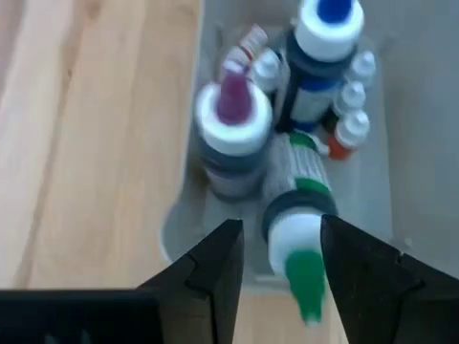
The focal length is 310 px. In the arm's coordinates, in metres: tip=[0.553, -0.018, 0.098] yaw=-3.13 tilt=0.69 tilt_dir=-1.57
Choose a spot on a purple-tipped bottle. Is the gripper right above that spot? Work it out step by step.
Purple-tipped bottle: pixel (233, 135)
Going straight down, the gripper lands at: (281, 229)
Error right in the image ≈ -0.018 m
Error up in the image ≈ 0.032 m
Image right, in the arm's axes = (cos(yaw), sin(yaw)) = (cos(-3.13), sin(-3.13)) = (-1.000, -0.012)
Image up, in the arm's axes = (-sin(yaw), cos(yaw)) = (0.012, -1.000)
Move = error right * image right + error up * image up = -0.018 * (-1.000, -0.012) + 0.032 * (0.012, -1.000) = (0.018, -0.032) m
Goal = tip + move = (0.553, -0.018) + (0.018, -0.032) = (0.571, -0.050) m
Distance to move = sqrt(0.018^2 + (-0.032)^2) = 0.037 m
Lined up (within 0.02 m)? 0.037 >= 0.02, so no
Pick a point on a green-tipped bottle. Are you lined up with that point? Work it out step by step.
Green-tipped bottle: pixel (298, 225)
Going straight down, the gripper lands at: (281, 229)
Error right in the image ≈ 0.007 m
Error up in the image ≈ 0.001 m
Image right, in the arm's axes = (cos(yaw), sin(yaw)) = (cos(-3.13), sin(-3.13)) = (-1.000, -0.012)
Image up, in the arm's axes = (-sin(yaw), cos(yaw)) = (0.012, -1.000)
Move = error right * image right + error up * image up = 0.007 * (-1.000, -0.012) + 0.001 * (0.012, -1.000) = (-0.007, -0.001) m
Goal = tip + move = (0.553, -0.018) + (-0.007, -0.001) = (0.546, -0.019) m
Distance to move = sqrt((-0.007)^2 + (-0.001)^2) = 0.007 m
Lined up (within 0.02 m)? 0.007 < 0.02, so yes
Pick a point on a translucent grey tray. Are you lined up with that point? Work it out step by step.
Translucent grey tray: pixel (443, 172)
Going straight down, the gripper lands at: (281, 229)
Error right in the image ≈ 0.089 m
Error up in the image ≈ 0.035 m
Image right, in the arm's axes = (cos(yaw), sin(yaw)) = (cos(-3.13), sin(-3.13)) = (-1.000, -0.012)
Image up, in the arm's axes = (-sin(yaw), cos(yaw)) = (0.012, -1.000)
Move = error right * image right + error up * image up = 0.089 * (-1.000, -0.012) + 0.035 * (0.012, -1.000) = (-0.089, -0.036) m
Goal = tip + move = (0.553, -0.018) + (-0.089, -0.036) = (0.464, -0.054) m
Distance to move = sqrt((-0.089)^2 + (-0.036)^2) = 0.096 m
Lined up (within 0.02 m)? 0.096 >= 0.02, so no
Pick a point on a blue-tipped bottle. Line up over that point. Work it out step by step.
Blue-tipped bottle: pixel (327, 43)
Going straight down, the gripper lands at: (281, 229)
Error right in the image ≈ 0.021 m
Error up in the image ≈ 0.076 m
Image right, in the arm's axes = (cos(yaw), sin(yaw)) = (cos(-3.13), sin(-3.13)) = (-1.000, -0.012)
Image up, in the arm's axes = (-sin(yaw), cos(yaw)) = (0.012, -1.000)
Move = error right * image right + error up * image up = 0.021 * (-1.000, -0.012) + 0.076 * (0.012, -1.000) = (-0.020, -0.076) m
Goal = tip + move = (0.553, -0.018) + (-0.020, -0.076) = (0.533, -0.094) m
Distance to move = sqrt((-0.020)^2 + (-0.076)^2) = 0.079 m
Already lined up (within 0.02 m)? 0.079 >= 0.02, so no
